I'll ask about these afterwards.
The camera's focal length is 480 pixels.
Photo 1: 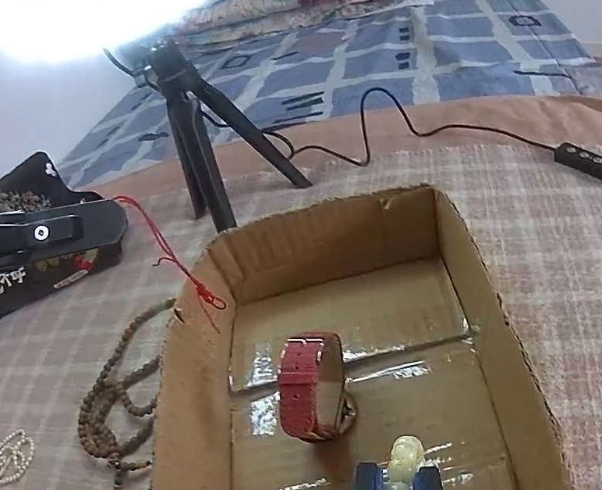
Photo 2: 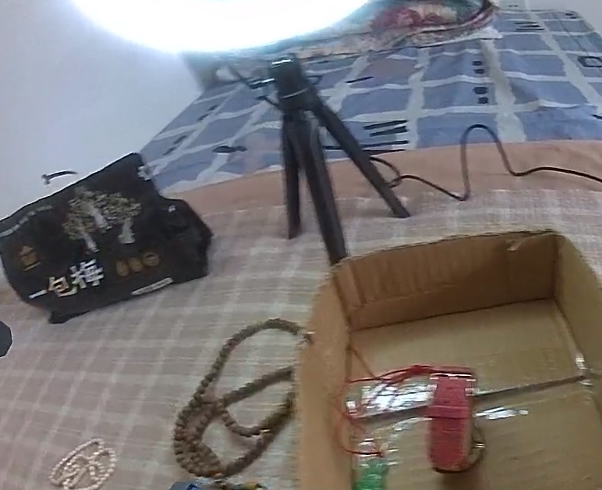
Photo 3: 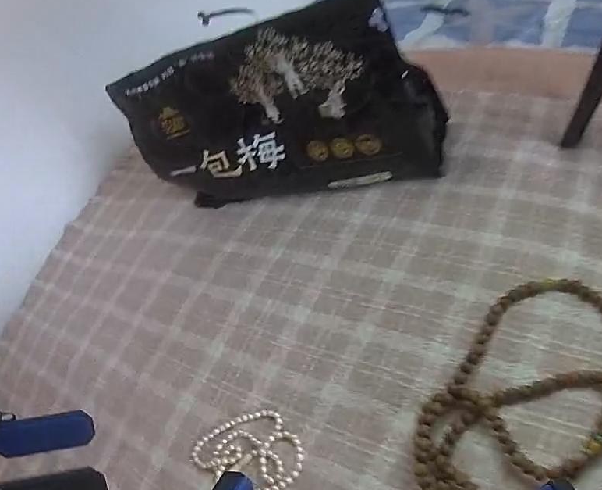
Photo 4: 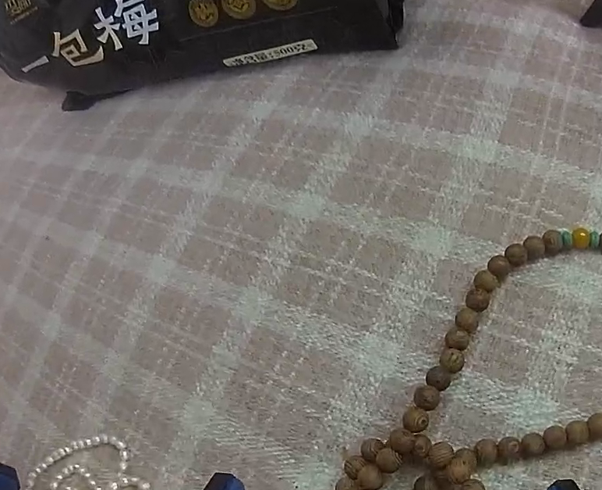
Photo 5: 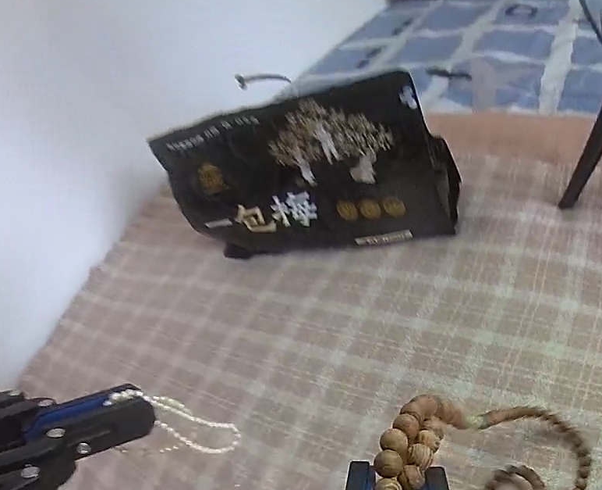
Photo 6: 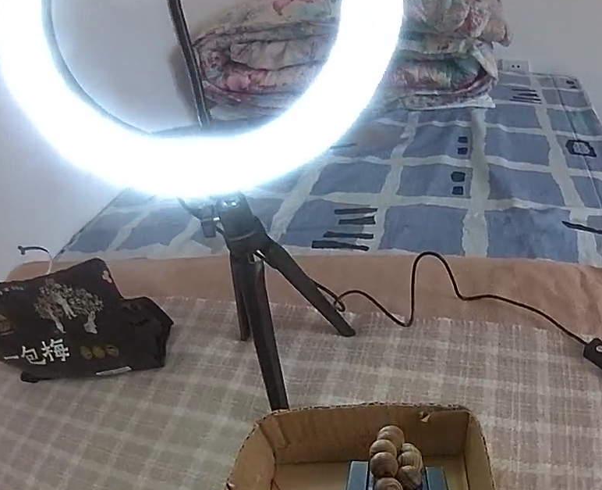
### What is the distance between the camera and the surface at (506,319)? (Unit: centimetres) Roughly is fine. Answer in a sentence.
That's 45 centimetres.

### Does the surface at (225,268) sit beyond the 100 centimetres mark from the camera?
nope

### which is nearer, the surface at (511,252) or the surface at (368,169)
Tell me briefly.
Going with the surface at (511,252).

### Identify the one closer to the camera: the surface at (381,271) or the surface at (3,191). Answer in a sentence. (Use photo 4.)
The surface at (381,271) is closer.

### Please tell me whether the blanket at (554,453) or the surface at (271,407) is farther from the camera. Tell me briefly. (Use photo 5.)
The surface at (271,407), by depth.

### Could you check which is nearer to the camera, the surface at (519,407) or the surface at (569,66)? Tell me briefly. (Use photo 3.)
The surface at (519,407), it seems.

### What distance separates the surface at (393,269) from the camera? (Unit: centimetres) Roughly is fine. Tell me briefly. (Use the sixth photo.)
Estimated at 55 centimetres.

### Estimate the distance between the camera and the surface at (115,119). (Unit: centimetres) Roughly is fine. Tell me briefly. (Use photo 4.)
Depth: 25 centimetres.

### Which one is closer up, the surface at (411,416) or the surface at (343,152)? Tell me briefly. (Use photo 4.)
The surface at (411,416).

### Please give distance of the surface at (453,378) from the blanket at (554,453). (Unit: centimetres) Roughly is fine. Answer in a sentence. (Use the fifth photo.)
They're about 8 centimetres apart.

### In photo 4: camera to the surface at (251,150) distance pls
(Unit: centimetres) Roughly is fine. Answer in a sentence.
I'd estimate 20 centimetres.

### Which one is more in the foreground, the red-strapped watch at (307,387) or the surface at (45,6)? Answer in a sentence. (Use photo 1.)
Pretty sure it's the red-strapped watch at (307,387).

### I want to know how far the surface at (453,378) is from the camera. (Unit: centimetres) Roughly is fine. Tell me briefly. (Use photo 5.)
Close to 28 centimetres.

